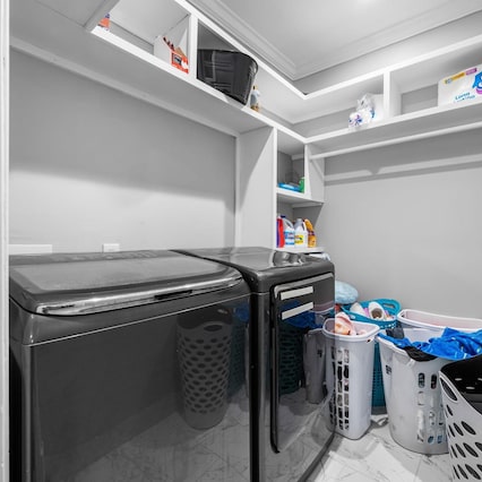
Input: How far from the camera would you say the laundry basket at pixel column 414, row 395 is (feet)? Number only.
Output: 4.8
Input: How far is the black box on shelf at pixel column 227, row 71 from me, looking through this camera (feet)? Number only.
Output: 5.1
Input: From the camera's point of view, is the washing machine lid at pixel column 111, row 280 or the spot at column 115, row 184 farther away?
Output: spot at column 115, row 184
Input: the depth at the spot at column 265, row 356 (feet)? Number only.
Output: 3.7
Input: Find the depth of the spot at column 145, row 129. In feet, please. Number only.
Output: 5.3
